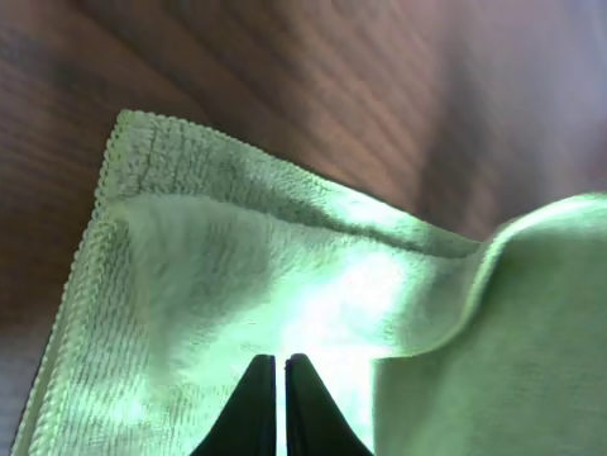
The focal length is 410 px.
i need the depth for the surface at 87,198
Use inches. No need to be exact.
Looks like 4 inches.
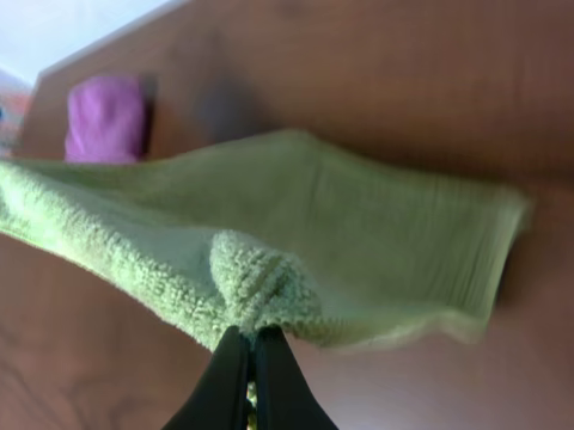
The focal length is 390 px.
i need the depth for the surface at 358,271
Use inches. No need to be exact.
Looks like 11 inches.
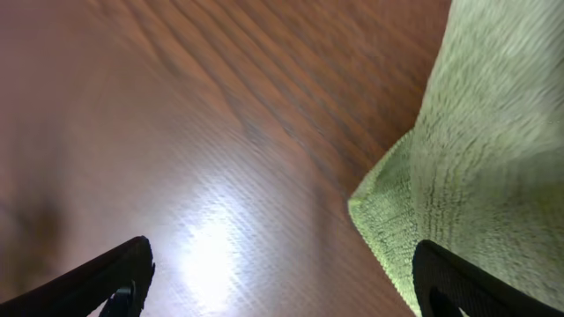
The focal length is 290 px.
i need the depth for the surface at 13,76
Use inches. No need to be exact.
Looks like 10 inches.
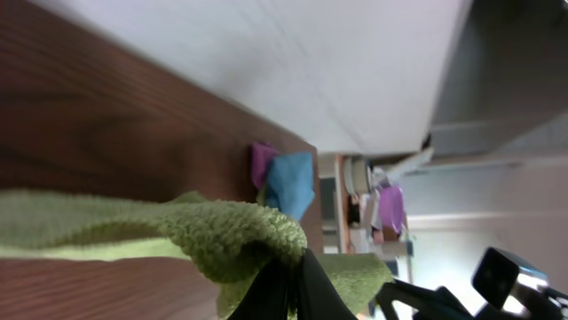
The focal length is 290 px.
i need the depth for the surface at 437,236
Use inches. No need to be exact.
Looks like 117 inches.
